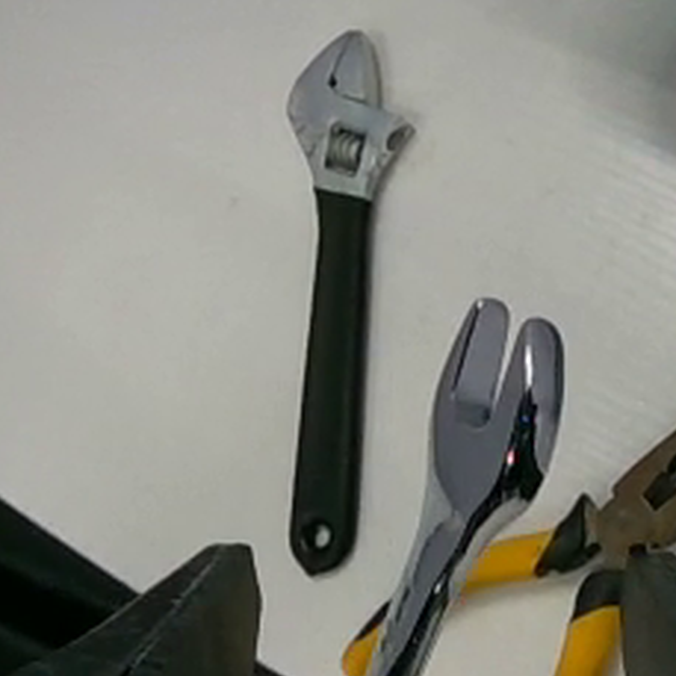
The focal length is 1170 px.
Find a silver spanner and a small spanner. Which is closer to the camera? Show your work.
Silver spanner: pixel (491, 432), depth ~ 13.8 cm
Small spanner: pixel (346, 134), depth ~ 40.9 cm
Compare the depths: 13.8 < 40.9
Closer: silver spanner
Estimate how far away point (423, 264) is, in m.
0.394
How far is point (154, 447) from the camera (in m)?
0.435
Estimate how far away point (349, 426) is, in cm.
39.0
